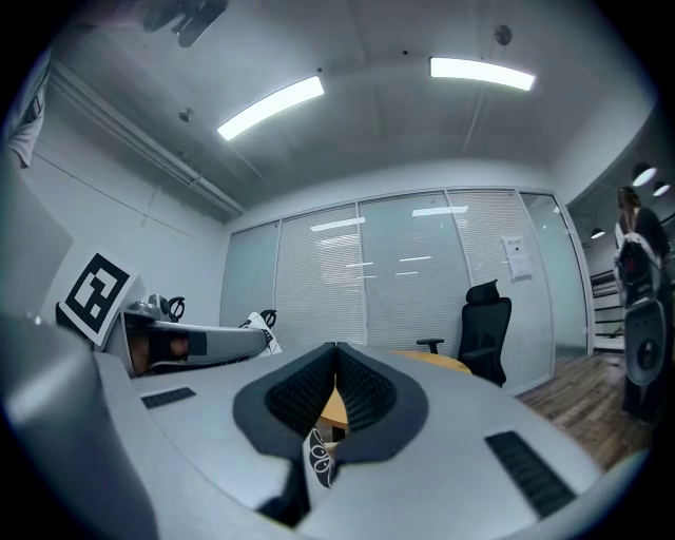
[request] Would you say pixel <227, 158> or pixel <389, 246> is farther from the camera?
[reply] Pixel <227, 158>.
[request] How far does pixel <430, 164> sit from pixel <263, 135>? No need to be exact. Don't use digits.
[reply] Two hundred thirty-two centimetres.
[request] Pixel <411, 143> vs pixel <422, 348>: is the first one farther from the camera? Reply YES or NO.
[reply] YES.
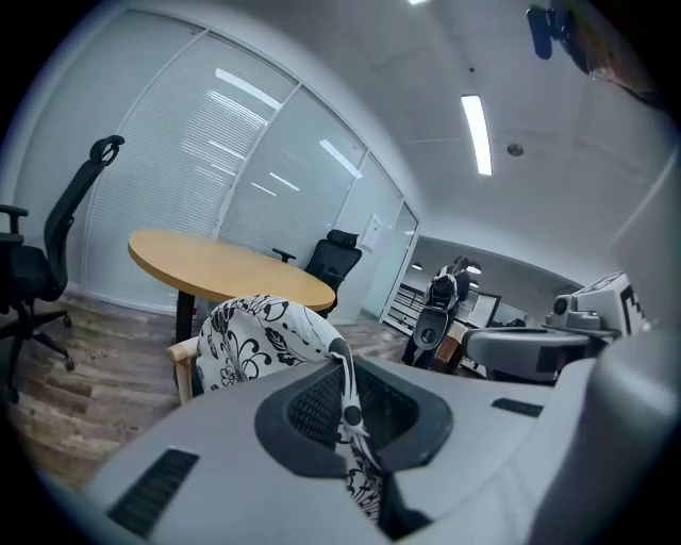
[request] Would you say pixel <384, 353> or pixel <380, 237> is farther from the camera?
[reply] Pixel <380, 237>.
[request] How far does pixel <384, 241> sit from pixel <384, 353>? No need to be exact. Don't use digits.
[reply] One hundred fifty-nine centimetres.
[request] Pixel <384, 241> vs pixel <276, 246>: is the first one farther from the camera? Reply YES or NO.
[reply] YES.
